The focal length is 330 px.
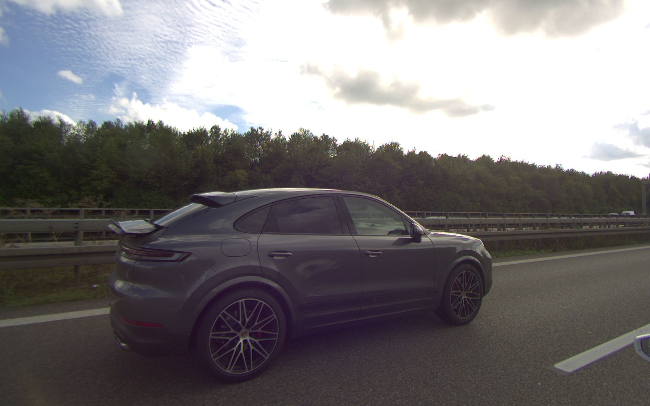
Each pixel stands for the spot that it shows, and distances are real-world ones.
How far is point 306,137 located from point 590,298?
72.1 metres

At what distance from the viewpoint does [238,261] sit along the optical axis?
2722mm

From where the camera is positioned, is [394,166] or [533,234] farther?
[394,166]

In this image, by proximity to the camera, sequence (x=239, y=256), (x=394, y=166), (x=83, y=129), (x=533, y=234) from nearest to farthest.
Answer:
(x=239, y=256) → (x=533, y=234) → (x=83, y=129) → (x=394, y=166)

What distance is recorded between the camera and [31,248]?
2141 mm

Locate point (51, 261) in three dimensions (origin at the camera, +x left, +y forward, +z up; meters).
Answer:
(1.80, 2.17, -0.35)

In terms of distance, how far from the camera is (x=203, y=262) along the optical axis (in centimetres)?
268

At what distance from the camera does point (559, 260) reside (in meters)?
9.60

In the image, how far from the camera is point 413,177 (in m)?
75.1

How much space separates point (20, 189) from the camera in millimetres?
47915

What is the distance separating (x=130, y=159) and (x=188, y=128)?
58.0 feet

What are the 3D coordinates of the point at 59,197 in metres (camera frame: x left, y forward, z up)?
(39.53, 49.11, 1.09)

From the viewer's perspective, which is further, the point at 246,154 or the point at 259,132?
the point at 259,132

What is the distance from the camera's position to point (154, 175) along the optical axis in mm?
54874

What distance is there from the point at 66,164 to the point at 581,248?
62235 millimetres

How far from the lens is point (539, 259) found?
9605 millimetres

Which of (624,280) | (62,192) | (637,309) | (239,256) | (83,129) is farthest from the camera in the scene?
(83,129)

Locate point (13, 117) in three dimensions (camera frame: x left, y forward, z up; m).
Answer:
(52.12, 55.34, 13.96)

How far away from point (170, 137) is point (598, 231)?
55811mm

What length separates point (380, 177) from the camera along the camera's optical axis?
233ft

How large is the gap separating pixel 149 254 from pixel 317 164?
222 feet

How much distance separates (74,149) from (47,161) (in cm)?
535

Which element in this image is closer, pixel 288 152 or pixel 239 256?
pixel 239 256
